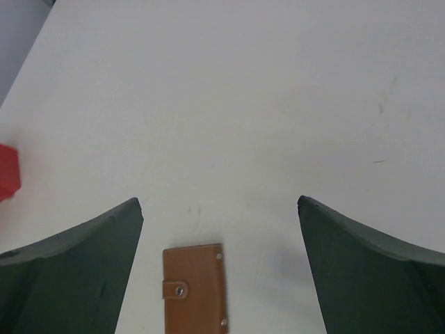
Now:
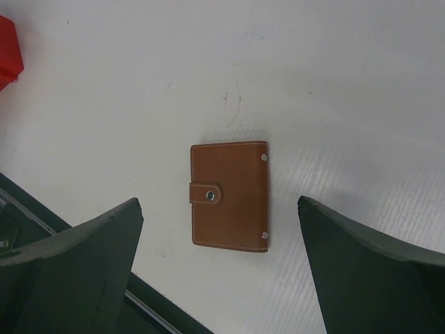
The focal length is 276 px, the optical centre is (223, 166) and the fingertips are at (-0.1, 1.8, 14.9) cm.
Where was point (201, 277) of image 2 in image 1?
out of view
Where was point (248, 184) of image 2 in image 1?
[208, 279]
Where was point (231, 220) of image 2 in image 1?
[197, 311]
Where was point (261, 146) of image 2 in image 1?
[217, 247]
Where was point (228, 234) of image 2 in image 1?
[195, 324]
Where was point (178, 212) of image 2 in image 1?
[153, 309]
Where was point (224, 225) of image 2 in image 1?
[192, 316]
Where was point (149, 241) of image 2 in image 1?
out of view
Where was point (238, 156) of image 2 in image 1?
[200, 256]
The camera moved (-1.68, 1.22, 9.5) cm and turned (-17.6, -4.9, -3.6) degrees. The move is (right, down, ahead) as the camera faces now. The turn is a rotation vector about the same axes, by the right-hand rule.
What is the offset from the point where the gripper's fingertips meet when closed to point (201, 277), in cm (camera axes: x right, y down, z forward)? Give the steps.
Same point in image 1: out of view, so can't triangulate
Estimated depth ≈ 29.2 cm
Right of the camera ≈ -2.3 cm
Down from the camera ≈ 11.9 cm
From the fingertips = (right, down, depth) - fingertips = (-2.3, 11.9, 29.2) - (-0.1, 1.8, 14.9) = (-2.2, 10.1, 14.3) cm
Would the fingertips close on that exact spot? no
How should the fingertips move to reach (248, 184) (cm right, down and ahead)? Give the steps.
Same point in image 1: (208, 279)
Lens distortion: small
Corrected for the turn = (208, 279) rotated by (17.6, 4.9, 3.6) degrees = (228, 188)
Disparity in x = 228 - 248 = -20 px
Pixels from centre = 228 - 223 = 5 px
Depth = (focal length · move right - pixels from centre · move ahead) / disparity = (276 · (-1.68) - 5 · 9.5) / (-20) = (-463.68 - 47.5) / (-20) = -511.18 / (-20) = 25.6 cm
Right of the camera = (x - centre x) · depth / focal length = (248 - 223) · 25.6 / 276 = 2.3 cm
Down from the camera = (y - centre y) · depth / focal length = (184 - 166) · 25.6 / 276 = 1.7 cm
From the fingertips = (right, down, depth) - fingertips = (2.3, 1.7, 25.6) - (-0.1, 1.8, 14.9) = (2.4, -0.1, 10.7) cm
Would the fingertips close on that exact spot? no
